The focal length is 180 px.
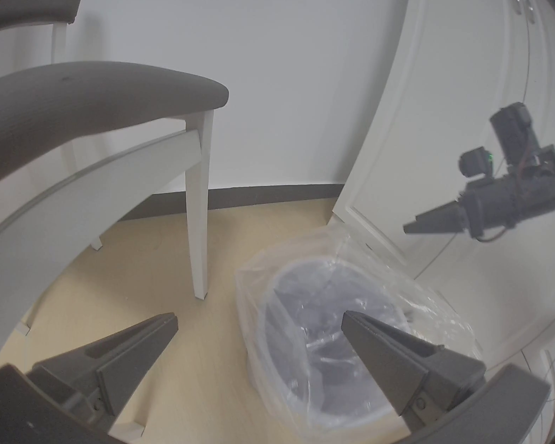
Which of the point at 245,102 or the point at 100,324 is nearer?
the point at 100,324

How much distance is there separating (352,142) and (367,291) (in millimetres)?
813

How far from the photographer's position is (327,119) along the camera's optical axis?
69.9 cm

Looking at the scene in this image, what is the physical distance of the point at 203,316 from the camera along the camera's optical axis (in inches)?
14.87

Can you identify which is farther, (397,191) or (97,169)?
(397,191)

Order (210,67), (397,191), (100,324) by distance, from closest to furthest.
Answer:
(100,324), (210,67), (397,191)

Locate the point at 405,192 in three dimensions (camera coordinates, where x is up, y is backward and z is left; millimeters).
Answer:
(87, -487, -384)

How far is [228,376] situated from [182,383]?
9.4cm

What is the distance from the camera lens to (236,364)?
317mm

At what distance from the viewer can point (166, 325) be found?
0.235 ft

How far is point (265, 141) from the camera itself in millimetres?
631

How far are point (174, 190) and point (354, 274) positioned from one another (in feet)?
1.925

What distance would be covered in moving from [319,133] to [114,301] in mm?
904

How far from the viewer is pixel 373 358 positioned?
0.065m

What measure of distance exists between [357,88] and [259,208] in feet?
2.259

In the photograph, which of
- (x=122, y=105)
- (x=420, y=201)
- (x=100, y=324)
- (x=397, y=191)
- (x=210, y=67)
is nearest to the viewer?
(x=122, y=105)

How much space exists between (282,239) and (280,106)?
472mm

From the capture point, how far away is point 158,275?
1.363 feet

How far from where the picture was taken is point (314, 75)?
54.5 centimetres

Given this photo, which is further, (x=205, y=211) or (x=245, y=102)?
(x=245, y=102)

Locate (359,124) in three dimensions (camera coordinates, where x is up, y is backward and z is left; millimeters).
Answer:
(472, -801, -407)

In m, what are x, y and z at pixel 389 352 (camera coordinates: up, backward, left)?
(-0.051, -0.057, -0.045)

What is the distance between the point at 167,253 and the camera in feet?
1.563
